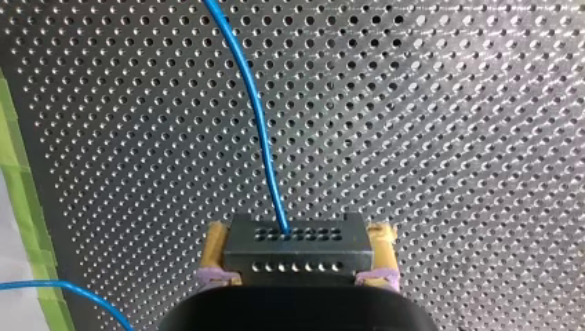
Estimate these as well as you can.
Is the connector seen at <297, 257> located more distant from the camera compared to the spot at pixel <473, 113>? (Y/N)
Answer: N
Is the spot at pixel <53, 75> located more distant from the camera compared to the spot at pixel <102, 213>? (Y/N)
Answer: N
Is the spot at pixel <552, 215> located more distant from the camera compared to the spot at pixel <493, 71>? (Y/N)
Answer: Y
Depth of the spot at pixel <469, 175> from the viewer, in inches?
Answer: 17.0
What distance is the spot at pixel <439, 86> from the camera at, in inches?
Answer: 15.6
